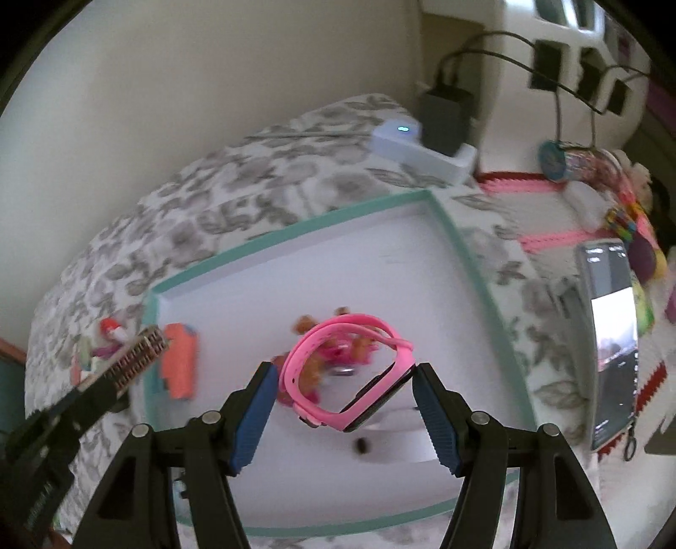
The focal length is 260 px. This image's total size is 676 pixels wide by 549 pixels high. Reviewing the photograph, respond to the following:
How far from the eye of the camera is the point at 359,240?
22.5cm

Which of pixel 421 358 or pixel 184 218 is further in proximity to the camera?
pixel 184 218

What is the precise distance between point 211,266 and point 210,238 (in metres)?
0.069

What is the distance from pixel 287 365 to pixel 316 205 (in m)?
0.183

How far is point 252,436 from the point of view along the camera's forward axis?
0.080 metres

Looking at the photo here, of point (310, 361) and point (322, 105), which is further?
point (322, 105)

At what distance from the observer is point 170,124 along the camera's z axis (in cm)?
31.2

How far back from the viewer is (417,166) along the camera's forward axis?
0.826 ft

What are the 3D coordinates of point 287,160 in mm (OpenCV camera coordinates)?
(-72, -178, 299)

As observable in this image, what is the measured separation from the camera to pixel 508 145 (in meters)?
0.217

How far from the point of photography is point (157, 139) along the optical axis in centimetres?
32.3

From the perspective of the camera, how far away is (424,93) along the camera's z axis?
0.170m

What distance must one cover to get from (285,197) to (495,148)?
0.247 metres

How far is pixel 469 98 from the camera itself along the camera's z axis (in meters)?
0.163

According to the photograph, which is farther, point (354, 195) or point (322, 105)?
point (322, 105)

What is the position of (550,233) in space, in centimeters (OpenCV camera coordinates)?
(22.6, -7.1, 21.1)

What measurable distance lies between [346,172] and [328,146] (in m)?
0.068

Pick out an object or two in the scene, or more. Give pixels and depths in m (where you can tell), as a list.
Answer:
- watch (347, 376)
- tray (461, 249): 0.183 m
